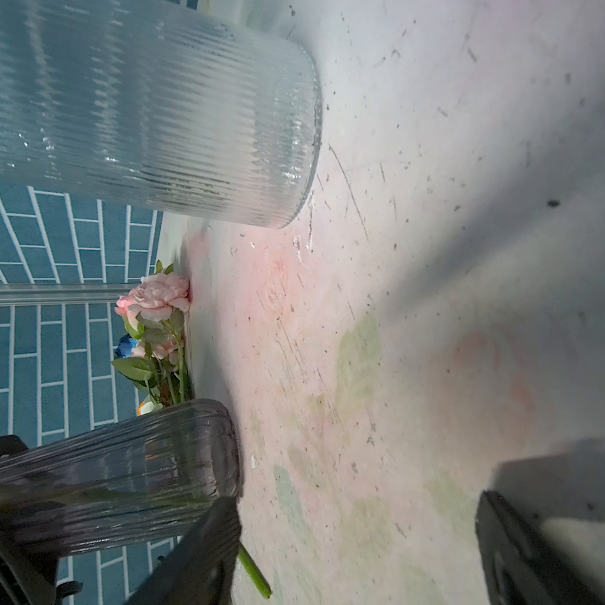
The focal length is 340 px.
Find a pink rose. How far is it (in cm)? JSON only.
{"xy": [161, 295], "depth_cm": 41.4}
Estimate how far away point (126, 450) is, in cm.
27.5
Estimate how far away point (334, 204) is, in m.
0.157
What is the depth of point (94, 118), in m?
0.132
